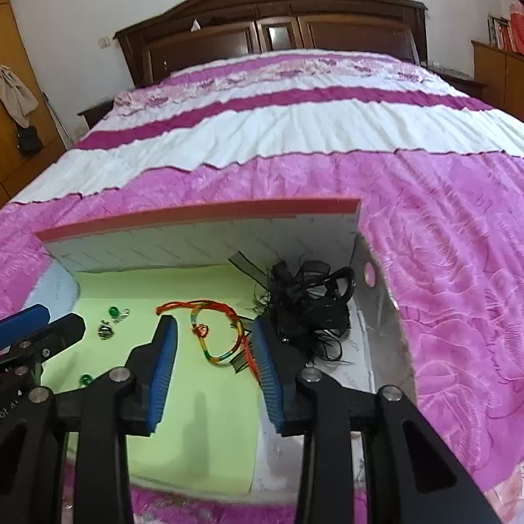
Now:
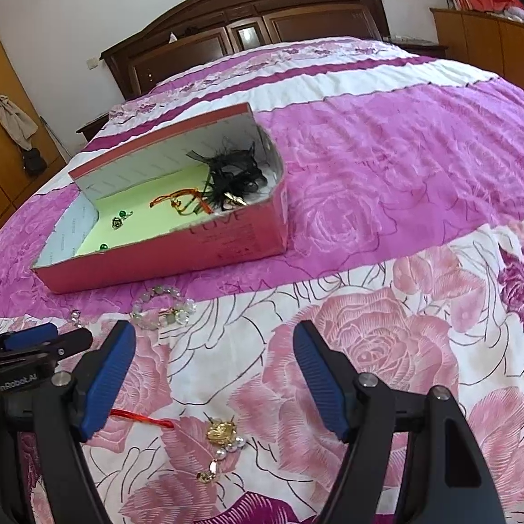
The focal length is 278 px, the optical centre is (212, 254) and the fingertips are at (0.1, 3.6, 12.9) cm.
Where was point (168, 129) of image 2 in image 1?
[204, 209]
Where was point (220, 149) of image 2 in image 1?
[286, 256]
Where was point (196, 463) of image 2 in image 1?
out of view
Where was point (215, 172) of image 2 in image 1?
[278, 297]
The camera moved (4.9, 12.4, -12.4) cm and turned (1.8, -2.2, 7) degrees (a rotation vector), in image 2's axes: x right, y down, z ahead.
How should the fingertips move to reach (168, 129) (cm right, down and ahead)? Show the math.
Same point in image 1: (204, 209)
Lens distortion: too large to triangulate
Estimated depth ≈ 30.1 cm
Right of the camera ≈ -5.2 cm
Down from the camera ≈ -14.7 cm
Offset = (right, down, depth) - fingertips = (-5.2, -14.7, 30.1) - (0.1, 3.6, 12.9) = (-5.3, -18.3, 17.2) cm
Between the fingers? no
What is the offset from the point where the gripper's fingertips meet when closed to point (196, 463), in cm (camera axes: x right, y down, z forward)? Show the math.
Same point in image 1: out of view, so can't triangulate
Estimated depth ≈ 12.2 cm
Right of the camera ≈ -0.9 cm
Down from the camera ≈ 11.7 cm
Offset = (right, down, depth) - fingertips = (-0.9, 11.7, 12.2) - (0.1, 3.6, 12.9) = (-1.0, 8.1, -0.7) cm
Between the fingers? no
